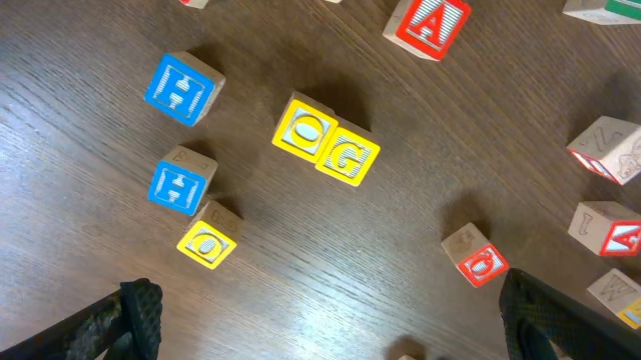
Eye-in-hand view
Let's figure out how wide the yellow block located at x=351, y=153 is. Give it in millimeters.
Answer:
Approximately 30 mm.
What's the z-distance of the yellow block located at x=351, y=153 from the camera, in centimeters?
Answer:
Approximately 20.0 cm.
